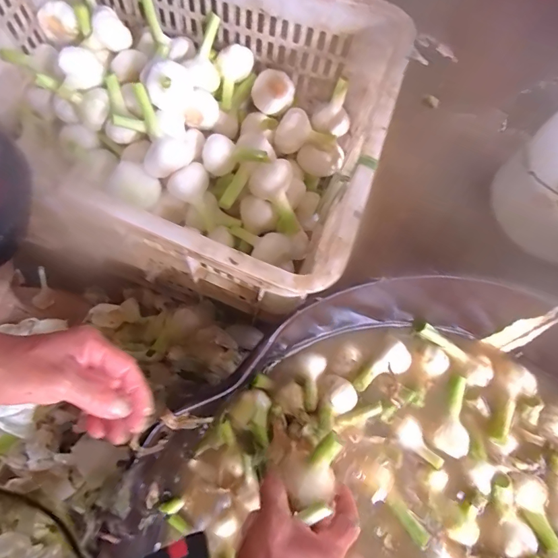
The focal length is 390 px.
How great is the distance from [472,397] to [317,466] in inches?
9.25

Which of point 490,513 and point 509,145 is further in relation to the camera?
point 509,145

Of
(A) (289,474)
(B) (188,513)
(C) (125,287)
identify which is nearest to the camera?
(A) (289,474)

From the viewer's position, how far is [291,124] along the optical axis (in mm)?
528

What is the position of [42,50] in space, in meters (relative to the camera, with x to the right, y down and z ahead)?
(-0.344, -0.330, 0.524)

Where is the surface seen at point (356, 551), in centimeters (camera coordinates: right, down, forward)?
(7.8, 28.5, 43.4)

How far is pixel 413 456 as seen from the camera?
471 mm

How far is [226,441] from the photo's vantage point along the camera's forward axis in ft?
1.479

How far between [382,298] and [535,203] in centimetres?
30.6

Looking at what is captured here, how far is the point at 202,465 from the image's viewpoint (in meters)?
0.445

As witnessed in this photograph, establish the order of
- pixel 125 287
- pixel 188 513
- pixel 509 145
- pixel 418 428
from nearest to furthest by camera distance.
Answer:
1. pixel 188 513
2. pixel 418 428
3. pixel 125 287
4. pixel 509 145

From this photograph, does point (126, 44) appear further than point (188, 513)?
Yes

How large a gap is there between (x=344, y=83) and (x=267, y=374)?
15.32 inches

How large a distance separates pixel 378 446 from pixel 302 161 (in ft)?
1.254

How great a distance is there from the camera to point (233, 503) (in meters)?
0.435

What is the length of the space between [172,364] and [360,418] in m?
0.241

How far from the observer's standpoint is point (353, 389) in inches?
18.85

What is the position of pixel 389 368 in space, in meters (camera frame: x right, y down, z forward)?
(0.128, 0.107, 0.493)

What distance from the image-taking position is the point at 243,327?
1.885ft

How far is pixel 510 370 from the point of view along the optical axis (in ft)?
1.657

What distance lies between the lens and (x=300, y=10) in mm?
465

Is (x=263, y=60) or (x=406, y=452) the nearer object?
(x=406, y=452)

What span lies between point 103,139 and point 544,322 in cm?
58.4
